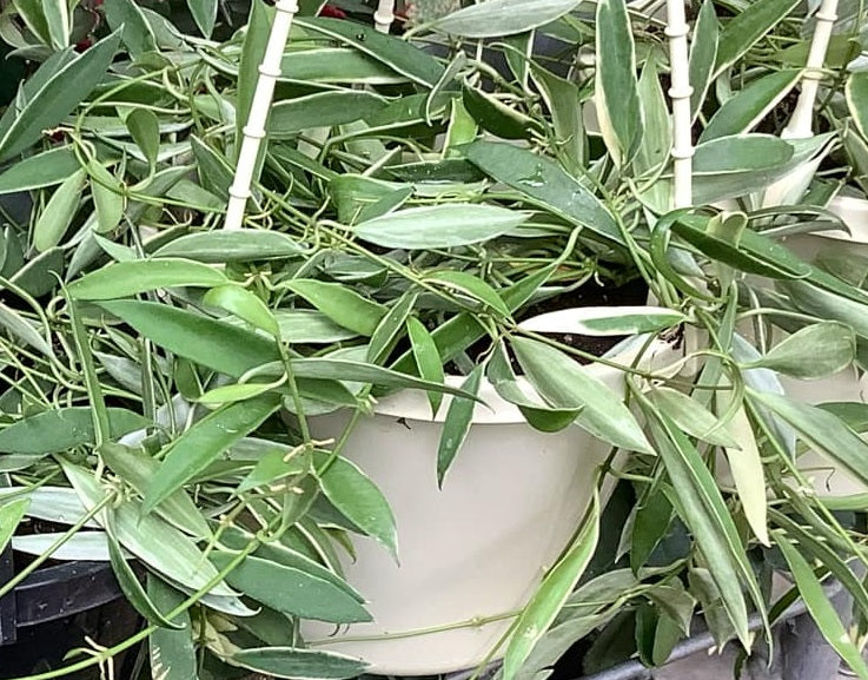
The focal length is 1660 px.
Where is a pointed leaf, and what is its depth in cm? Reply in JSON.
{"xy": [439, 225], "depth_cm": 75.5}
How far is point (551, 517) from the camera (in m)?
0.83
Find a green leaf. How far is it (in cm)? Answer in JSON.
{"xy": [706, 519], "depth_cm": 73.9}
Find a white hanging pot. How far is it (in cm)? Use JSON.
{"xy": [462, 527], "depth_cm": 80.9}
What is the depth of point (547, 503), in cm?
82.5
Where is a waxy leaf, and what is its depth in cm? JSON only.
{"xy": [196, 336], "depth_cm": 70.8}
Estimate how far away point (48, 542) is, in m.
0.72
